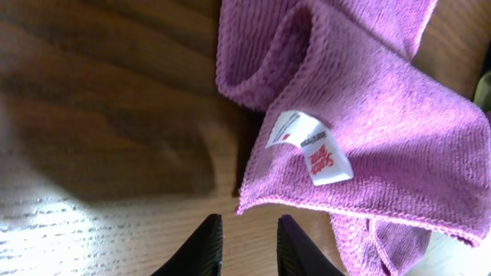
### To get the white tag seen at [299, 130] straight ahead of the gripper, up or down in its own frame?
Move up.

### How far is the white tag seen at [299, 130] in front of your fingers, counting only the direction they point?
Looks like 1.6 cm.

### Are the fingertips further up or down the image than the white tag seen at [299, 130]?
The fingertips are further down in the image.

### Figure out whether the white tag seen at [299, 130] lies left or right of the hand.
It's right for the white tag seen at [299, 130].

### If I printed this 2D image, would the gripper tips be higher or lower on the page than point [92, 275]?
The gripper tips are higher in the 2D image.

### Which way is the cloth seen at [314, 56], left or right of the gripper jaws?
That's right.

